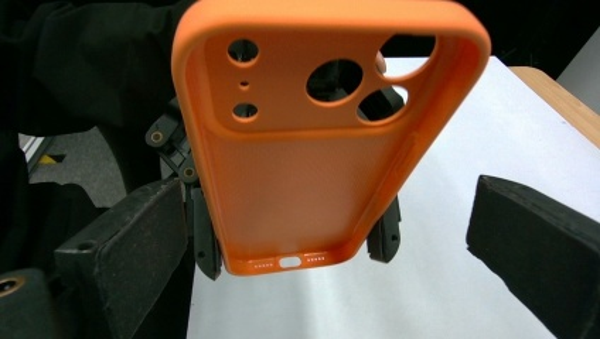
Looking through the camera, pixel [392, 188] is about 11.0cm away.
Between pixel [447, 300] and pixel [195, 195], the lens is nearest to pixel [195, 195].
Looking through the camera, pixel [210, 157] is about 8.6cm away.
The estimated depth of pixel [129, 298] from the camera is 7.5cm.
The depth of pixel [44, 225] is 29.3cm.
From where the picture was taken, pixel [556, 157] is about 38.5cm away.
